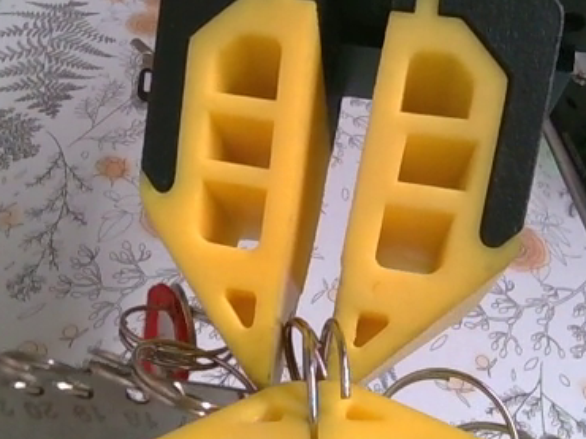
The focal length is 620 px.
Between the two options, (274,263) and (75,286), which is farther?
(75,286)

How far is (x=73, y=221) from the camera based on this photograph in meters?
0.346

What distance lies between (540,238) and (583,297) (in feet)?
0.148

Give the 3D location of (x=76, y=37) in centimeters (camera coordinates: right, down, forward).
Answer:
(-16.9, -14.2, 47.5)

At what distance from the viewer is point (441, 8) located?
92mm

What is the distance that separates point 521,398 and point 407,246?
9.15 inches

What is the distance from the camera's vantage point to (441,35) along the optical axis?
92 millimetres

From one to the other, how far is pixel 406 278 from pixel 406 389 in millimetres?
219

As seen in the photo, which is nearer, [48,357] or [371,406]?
[371,406]

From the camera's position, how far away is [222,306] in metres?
0.098

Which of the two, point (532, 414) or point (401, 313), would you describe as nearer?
point (401, 313)

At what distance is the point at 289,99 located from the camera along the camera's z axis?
0.096m

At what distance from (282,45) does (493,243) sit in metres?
0.044

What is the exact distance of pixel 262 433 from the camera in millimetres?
76

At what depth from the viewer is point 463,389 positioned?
0.988ft

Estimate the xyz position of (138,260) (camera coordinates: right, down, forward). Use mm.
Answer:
(-82, 22, 332)

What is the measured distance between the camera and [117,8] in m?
0.511
